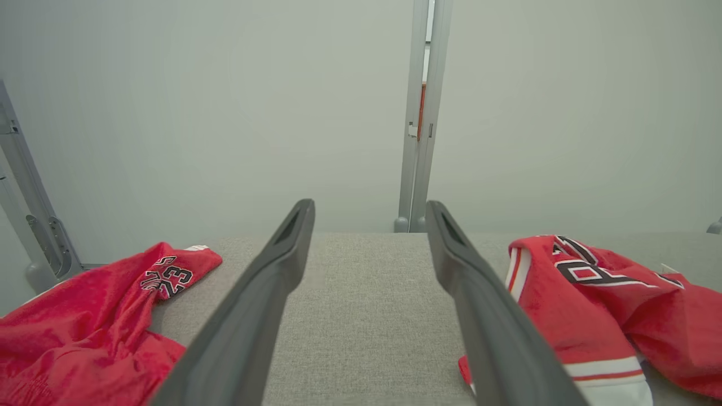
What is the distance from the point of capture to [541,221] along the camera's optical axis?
784 mm

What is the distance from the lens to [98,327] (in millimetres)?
239

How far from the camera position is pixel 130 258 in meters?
0.277

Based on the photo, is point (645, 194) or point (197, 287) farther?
point (645, 194)

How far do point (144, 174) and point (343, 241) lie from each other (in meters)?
0.633

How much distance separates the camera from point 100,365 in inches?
6.75

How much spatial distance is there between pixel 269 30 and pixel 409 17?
12.11 inches

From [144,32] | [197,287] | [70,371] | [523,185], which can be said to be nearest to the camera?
[70,371]

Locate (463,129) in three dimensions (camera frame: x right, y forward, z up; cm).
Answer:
(25.7, 68.4, 15.9)

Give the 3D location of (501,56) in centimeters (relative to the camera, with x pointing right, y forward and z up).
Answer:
(32.1, 61.8, 31.3)

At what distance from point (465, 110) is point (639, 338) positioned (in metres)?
0.553

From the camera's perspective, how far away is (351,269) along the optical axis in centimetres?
36.8

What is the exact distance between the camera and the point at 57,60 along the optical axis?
2.007 feet

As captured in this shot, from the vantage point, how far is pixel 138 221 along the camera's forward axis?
0.781 m

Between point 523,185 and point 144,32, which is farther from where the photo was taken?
point 523,185

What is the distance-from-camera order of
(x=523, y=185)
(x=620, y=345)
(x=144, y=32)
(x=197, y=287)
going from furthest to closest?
(x=523, y=185)
(x=144, y=32)
(x=197, y=287)
(x=620, y=345)

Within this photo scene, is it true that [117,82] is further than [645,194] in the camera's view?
No

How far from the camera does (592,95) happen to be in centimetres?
64.8

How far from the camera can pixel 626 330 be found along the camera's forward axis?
0.226m

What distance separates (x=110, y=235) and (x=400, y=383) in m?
0.968

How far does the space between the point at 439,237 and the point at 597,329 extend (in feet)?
0.702

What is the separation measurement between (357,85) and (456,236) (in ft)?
2.033

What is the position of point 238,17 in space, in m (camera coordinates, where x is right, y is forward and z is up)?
(-0.264, 0.589, 0.385)
